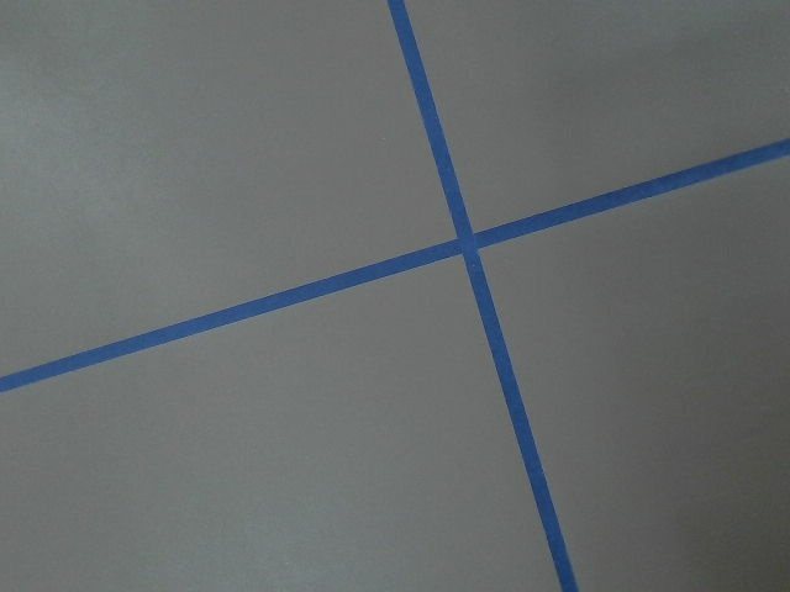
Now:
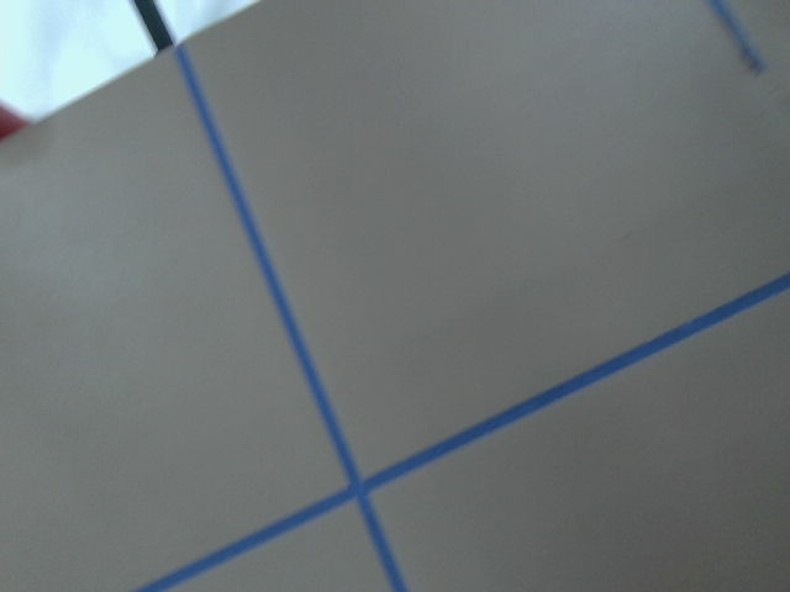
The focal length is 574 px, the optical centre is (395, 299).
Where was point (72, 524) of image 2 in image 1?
[109, 248]
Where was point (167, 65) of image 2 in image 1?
out of view
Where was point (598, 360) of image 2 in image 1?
[780, 138]
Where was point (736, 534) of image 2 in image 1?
out of view
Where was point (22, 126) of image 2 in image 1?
out of view
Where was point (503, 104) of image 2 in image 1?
out of view
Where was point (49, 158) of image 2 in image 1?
out of view
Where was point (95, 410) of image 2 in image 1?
[147, 115]
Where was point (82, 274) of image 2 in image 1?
out of view
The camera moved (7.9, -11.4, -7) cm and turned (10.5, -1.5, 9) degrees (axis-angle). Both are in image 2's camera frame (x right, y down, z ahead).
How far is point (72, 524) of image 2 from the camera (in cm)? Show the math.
In image 1: (109, 248)
Lens distortion: small
Without the rotation = (109, 248) rotated by (-10.5, 1.5, -9) degrees = (129, 397)
Parallax in y = 397 - 524 = -127 px
Pixels from centre = 397 - 299 = 98 px
Depth = (focal length * move down - pixels from centre * move ahead) / parallax = (574 * (-11.4) - 98 * (-7)) / (-127) = (-6543.6 - (-686)) / (-127) = -5857.6 / (-127) = 46.1 cm
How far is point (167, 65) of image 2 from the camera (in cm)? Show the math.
In image 1: out of view, so can't triangulate
Depth by eye ~ 49.8 cm
